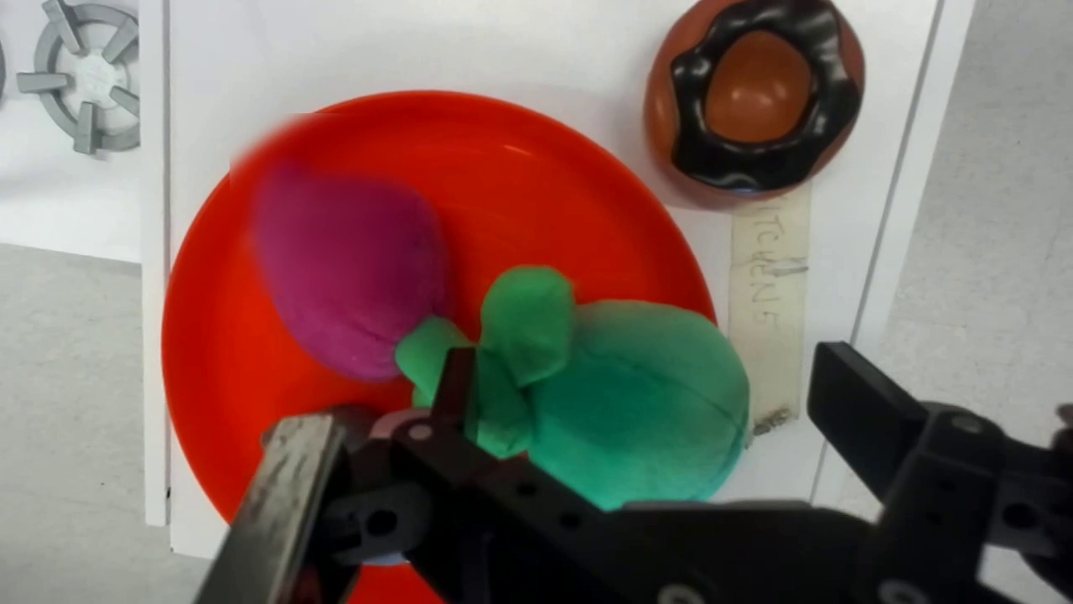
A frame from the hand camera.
the magenta plush ball depth estimate (centimeters) = 17.1
true width of the magenta plush ball (centimeters) = 5.9
the magenta plush ball at (357, 269) to the brown donut toy at (754, 91) dist (centimeters) = 12.1
